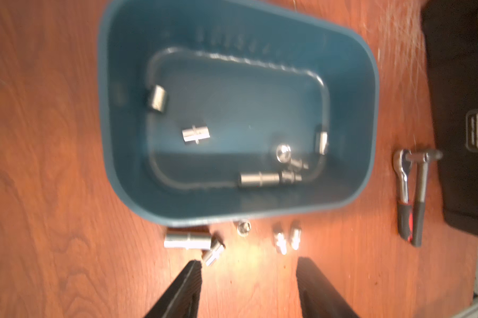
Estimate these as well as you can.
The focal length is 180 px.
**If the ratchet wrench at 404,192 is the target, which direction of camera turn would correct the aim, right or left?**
Right.

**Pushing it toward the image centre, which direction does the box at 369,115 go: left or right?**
Left.

